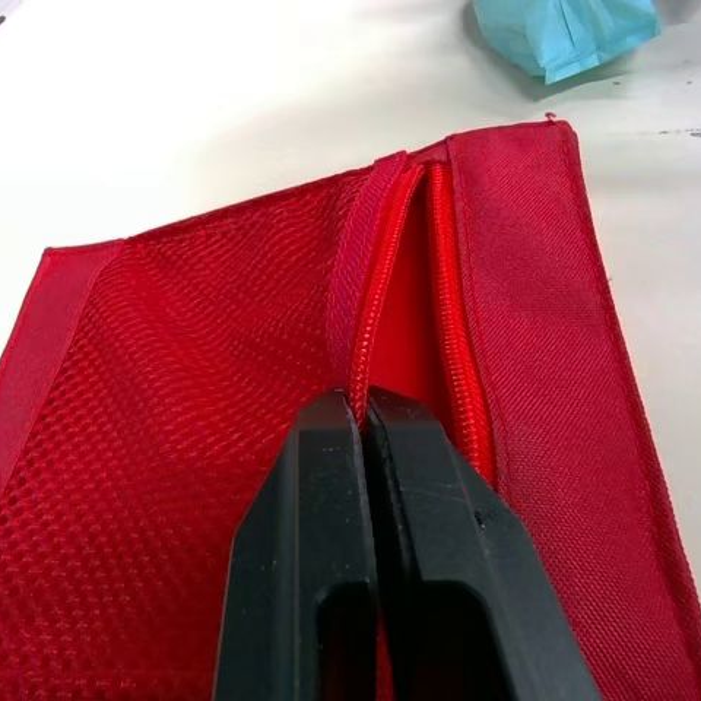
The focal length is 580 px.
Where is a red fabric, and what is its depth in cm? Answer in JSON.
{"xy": [168, 351], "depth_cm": 15.2}
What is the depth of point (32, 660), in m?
0.113
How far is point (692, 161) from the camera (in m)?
0.170
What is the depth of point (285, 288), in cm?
14.9
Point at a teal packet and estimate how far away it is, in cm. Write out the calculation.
Pixel: (557, 40)
Opposite edges: (488, 41), (643, 41)
Size in pixels = 643 - 488 = 155 px
Actual size ~ 5.6 cm
Depth = focal length * actual size / size in pixels = 580 * 5.6 / 155 = 21.0 cm
